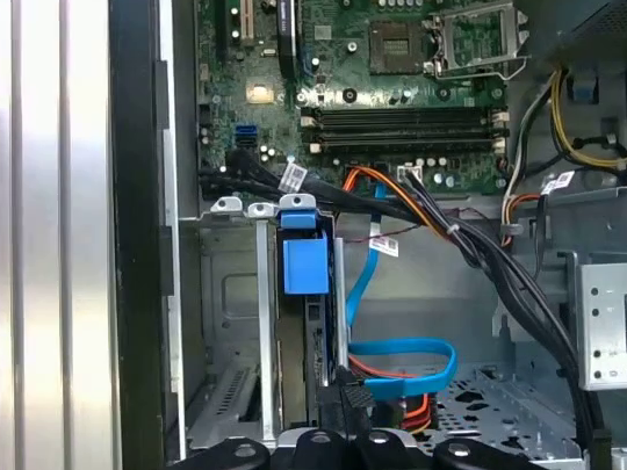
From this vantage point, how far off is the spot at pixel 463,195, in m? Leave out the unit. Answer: 0.377
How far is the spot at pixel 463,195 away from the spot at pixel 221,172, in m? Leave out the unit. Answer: 0.196
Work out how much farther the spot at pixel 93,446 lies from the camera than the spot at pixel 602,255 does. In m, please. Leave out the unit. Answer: 0.123
